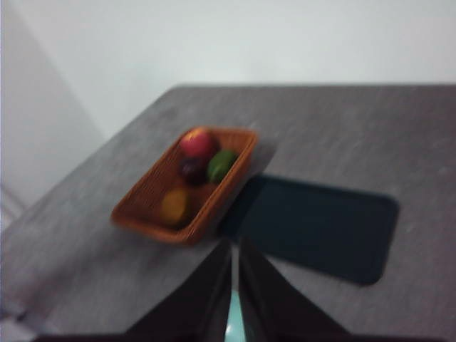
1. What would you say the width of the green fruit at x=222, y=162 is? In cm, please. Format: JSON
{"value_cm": 4.0}
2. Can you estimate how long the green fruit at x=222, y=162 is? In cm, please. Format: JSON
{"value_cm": 7.1}
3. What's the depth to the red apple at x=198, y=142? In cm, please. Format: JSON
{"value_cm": 66.6}
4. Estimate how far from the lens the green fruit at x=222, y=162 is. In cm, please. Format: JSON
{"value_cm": 61.5}
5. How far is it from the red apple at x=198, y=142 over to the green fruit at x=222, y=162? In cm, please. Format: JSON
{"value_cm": 8.4}
